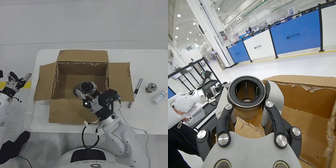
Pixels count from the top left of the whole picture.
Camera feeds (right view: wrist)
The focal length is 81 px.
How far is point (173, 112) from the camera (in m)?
0.314
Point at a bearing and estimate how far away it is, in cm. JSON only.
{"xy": [246, 103], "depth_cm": 9.4}
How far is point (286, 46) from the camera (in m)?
2.680
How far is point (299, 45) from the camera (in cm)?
244.0
